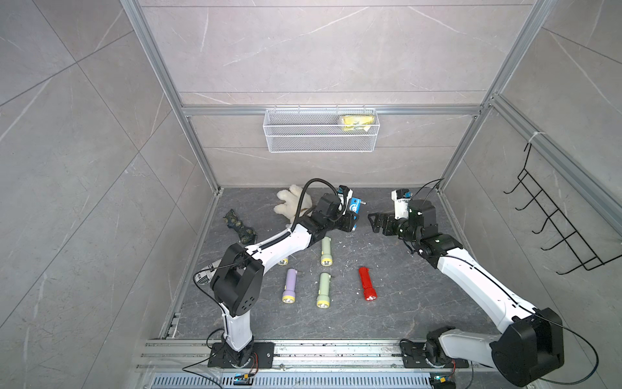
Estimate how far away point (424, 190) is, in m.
1.226
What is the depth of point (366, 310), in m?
0.843
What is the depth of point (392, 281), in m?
0.912
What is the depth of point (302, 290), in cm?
89.2
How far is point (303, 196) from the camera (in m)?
0.674
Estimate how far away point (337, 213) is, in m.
0.770
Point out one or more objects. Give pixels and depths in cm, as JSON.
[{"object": "red flashlight", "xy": [370, 292], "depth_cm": 85.0}]
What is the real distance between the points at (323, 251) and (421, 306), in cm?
40.8
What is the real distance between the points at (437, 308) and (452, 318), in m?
0.054
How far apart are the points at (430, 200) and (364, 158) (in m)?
0.395
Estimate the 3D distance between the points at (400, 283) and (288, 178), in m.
0.728
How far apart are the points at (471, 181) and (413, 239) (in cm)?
60.4
